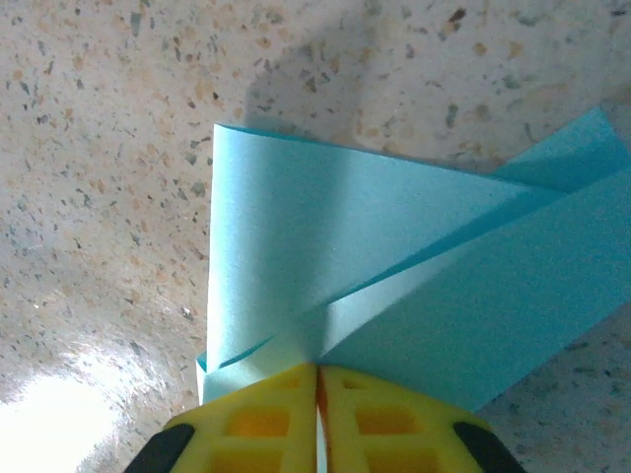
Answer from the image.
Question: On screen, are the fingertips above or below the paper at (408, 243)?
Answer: below

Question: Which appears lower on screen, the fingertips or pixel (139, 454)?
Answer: pixel (139, 454)

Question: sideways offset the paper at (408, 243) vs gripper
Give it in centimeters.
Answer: 1.5 cm right

